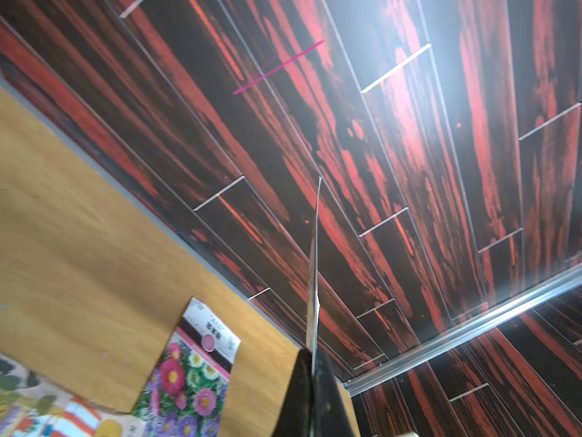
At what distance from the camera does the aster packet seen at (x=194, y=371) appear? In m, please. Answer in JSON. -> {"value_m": 0.330}
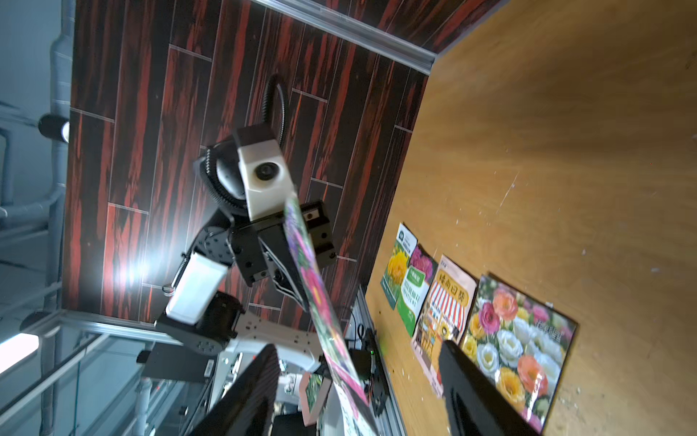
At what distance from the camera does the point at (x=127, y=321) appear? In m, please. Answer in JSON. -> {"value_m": 0.832}
